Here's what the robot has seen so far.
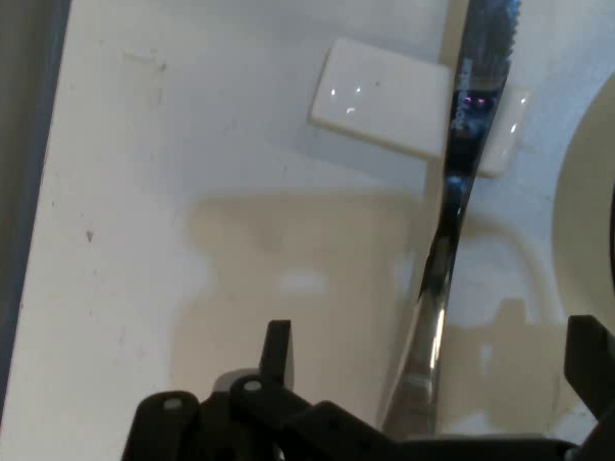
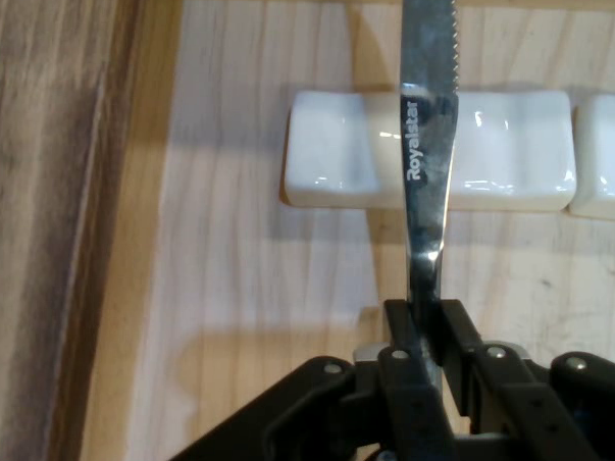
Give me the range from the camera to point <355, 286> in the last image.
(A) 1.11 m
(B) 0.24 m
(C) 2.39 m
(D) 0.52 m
(B) 0.24 m
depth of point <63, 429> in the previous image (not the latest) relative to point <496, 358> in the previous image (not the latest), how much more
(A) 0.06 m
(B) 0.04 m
(B) 0.04 m
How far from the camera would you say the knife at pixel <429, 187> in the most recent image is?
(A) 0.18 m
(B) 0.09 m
(A) 0.18 m
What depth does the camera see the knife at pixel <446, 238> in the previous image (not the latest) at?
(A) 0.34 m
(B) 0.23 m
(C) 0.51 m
(B) 0.23 m
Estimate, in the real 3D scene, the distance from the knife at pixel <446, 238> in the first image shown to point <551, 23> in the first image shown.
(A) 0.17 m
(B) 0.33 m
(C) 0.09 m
(C) 0.09 m
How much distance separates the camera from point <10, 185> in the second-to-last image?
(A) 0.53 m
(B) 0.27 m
(B) 0.27 m
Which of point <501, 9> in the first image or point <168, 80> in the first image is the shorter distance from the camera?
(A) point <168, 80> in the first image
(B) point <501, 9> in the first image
(B) point <501, 9> in the first image
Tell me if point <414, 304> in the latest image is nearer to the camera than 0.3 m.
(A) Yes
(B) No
(A) Yes
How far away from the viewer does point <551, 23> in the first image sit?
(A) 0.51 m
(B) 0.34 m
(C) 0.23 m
(C) 0.23 m
